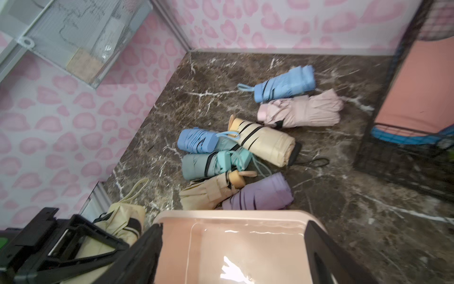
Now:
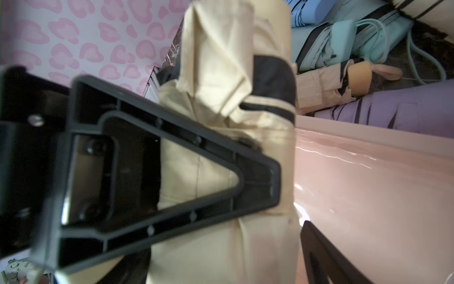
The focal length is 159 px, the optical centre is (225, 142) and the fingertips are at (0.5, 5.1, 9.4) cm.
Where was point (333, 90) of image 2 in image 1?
[225, 187]
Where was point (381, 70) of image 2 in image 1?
[244, 173]
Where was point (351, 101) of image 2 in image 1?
[237, 191]
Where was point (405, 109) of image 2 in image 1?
[257, 193]
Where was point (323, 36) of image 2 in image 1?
[214, 159]
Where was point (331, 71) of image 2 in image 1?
[221, 177]
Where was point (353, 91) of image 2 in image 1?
[236, 186]
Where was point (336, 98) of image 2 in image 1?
[228, 191]
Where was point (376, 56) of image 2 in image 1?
[239, 167]
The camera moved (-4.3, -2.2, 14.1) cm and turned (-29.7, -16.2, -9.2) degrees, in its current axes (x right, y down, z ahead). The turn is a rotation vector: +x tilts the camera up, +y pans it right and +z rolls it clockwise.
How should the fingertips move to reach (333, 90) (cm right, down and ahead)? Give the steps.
In image 1: (225, 187)
Lens distortion: small
Corrected for the turn = (225, 187) rotated by (29.7, 16.2, 9.2) degrees = (271, 106)
Parallax in x = 271 - 333 = -62 px
Pixels from centre = 271 - 225 = 46 px
Depth = (focal length * move right - pixels from centre * move ahead) / parallax = (159 * (-4.3) - 46 * 14.1) / (-62) = (-683.7 - 648.6) / (-62) = -1332.3 / (-62) = 21.5 cm
Right of the camera: about 14.7 cm
Down from the camera: about -6.6 cm
From the fingertips = (right, down, depth) - fingertips = (14.7, -6.6, 21.5) - (0.5, 5.1, 9.4) = (14.2, -11.7, 12.1) cm
Between the fingers? no
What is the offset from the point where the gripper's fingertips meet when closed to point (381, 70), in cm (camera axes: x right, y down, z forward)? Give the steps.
In image 1: (244, 173)
Lens distortion: small
Corrected for the turn = (244, 173) rotated by (29.7, 16.2, 9.2) degrees = (296, 94)
Parallax in x = 296 - 381 = -85 px
Pixels from centre = 296 - 225 = 71 px
Depth = (focal length * move right - pixels from centre * move ahead) / parallax = (159 * (-4.3) - 71 * 14.1) / (-85) = (-683.7 - 1001.1) / (-85) = -1684.8 / (-85) = 19.8 cm
Right of the camera: about 19.6 cm
Down from the camera: about -8.4 cm
From the fingertips = (right, down, depth) - fingertips = (19.6, -8.4, 19.8) - (0.5, 5.1, 9.4) = (19.1, -13.5, 10.4) cm
Between the fingers? no
